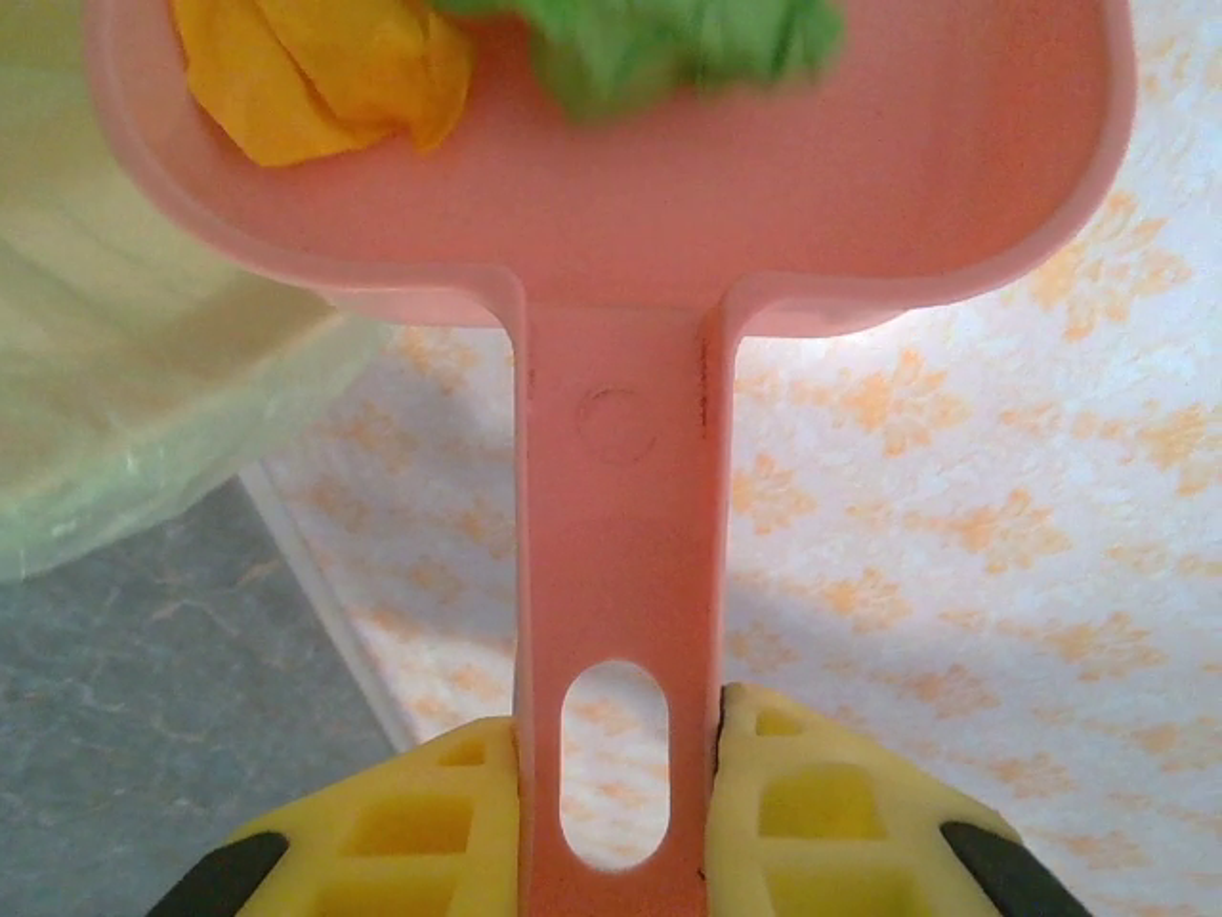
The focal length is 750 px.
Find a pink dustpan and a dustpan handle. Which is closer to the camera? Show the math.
Pink dustpan: at (961, 142), depth ≈ 12.0 cm
Dustpan handle: at (621, 386), depth ≈ 8.9 cm
Compare the depths: 8.9 < 12.0
Answer: dustpan handle
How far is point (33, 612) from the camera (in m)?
0.39
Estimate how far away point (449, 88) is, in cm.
11.7
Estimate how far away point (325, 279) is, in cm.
8.5
